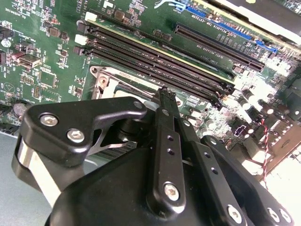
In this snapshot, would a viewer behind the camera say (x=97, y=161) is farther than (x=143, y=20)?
Yes

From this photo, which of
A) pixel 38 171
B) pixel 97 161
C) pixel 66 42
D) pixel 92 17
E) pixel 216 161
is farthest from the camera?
pixel 97 161

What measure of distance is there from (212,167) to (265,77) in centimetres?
14.5

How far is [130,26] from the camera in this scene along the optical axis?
0.166 meters

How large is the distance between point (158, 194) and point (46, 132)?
4.4 centimetres

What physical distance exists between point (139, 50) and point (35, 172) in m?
0.135

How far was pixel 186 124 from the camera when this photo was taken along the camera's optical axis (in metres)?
0.125

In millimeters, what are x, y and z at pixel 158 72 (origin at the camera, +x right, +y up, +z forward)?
(9, 39, 186)

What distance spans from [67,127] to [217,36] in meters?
0.152

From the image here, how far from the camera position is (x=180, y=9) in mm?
150

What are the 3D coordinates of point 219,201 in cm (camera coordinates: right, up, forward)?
(2.5, -3.2, 6.7)

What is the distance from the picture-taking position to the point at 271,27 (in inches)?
3.87

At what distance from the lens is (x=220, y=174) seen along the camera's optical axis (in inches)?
3.25

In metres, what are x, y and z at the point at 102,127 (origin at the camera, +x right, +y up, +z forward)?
(-0.024, -0.008, 0.093)

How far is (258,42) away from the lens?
158 mm

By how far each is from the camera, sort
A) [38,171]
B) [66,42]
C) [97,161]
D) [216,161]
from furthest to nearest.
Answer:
[97,161], [66,42], [216,161], [38,171]

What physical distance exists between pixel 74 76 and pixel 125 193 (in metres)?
0.162

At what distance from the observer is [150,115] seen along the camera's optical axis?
0.119 meters

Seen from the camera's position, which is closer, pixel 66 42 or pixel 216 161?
pixel 216 161

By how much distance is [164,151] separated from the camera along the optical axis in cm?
8.1

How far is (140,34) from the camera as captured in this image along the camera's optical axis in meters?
0.163

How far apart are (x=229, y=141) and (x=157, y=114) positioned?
14.4 centimetres

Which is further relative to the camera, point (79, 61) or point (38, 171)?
point (79, 61)
